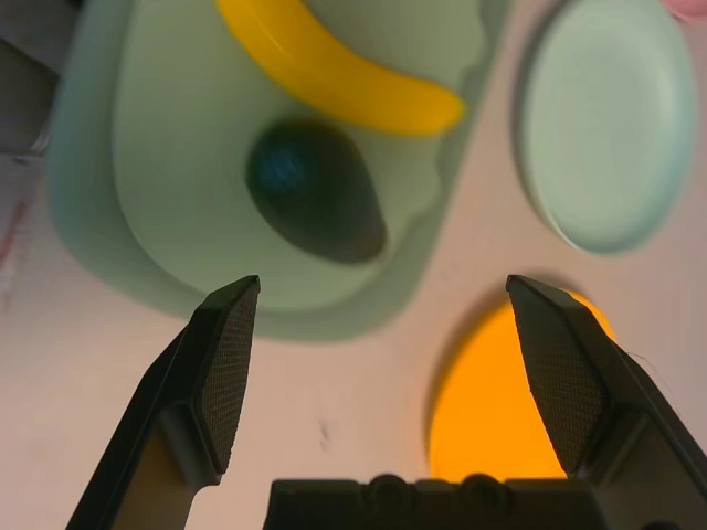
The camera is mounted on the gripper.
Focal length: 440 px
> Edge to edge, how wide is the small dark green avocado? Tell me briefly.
Close to 6.7 cm.
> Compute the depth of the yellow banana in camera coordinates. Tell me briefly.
It's 22.9 cm away.
